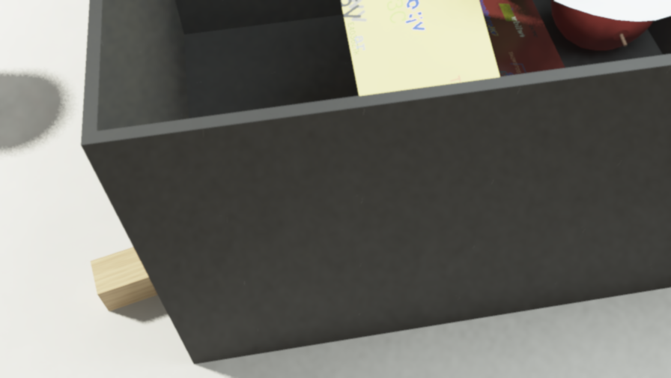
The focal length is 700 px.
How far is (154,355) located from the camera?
17.24 inches

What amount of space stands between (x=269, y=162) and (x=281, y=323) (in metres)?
0.155

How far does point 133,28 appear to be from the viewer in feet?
1.187

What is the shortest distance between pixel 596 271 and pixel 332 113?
0.772ft

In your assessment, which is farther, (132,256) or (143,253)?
(132,256)

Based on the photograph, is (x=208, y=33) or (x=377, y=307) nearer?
(x=377, y=307)

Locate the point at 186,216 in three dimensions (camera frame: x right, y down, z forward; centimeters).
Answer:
(-6.4, 1.2, 30.1)

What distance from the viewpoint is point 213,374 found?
0.430 meters

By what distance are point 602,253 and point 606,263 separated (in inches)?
0.61

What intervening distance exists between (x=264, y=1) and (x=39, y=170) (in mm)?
225

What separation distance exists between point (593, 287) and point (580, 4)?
17.9 cm

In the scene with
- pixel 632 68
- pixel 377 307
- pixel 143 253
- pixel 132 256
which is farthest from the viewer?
pixel 132 256

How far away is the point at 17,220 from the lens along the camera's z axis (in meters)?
0.497

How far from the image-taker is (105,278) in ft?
1.447

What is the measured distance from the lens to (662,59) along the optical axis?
27.1cm

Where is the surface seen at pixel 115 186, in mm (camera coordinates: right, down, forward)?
(-87, -1, 276)

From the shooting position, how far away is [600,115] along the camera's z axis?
289 millimetres

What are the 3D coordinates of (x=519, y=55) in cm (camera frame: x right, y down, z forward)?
(12.6, -9.2, 48.0)

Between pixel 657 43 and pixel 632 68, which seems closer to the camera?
pixel 632 68

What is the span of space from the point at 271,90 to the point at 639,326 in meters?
0.317

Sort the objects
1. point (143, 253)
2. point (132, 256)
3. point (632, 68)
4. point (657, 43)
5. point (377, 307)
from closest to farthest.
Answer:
point (632, 68), point (143, 253), point (377, 307), point (132, 256), point (657, 43)

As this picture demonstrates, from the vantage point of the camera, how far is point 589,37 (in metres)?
0.539

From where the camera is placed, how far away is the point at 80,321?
0.452 m
